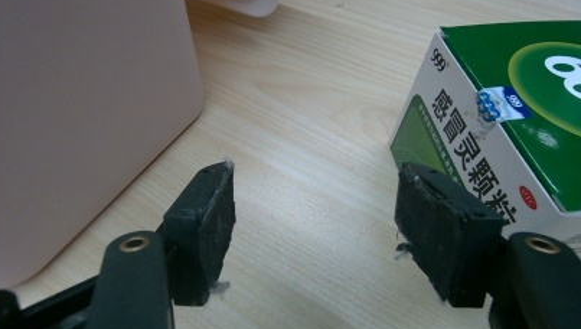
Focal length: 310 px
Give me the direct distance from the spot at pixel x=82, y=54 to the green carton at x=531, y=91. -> 16.0 centimeters
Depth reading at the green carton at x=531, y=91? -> 10.7 centimeters
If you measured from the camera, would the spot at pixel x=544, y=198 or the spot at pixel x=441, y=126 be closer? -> the spot at pixel x=544, y=198
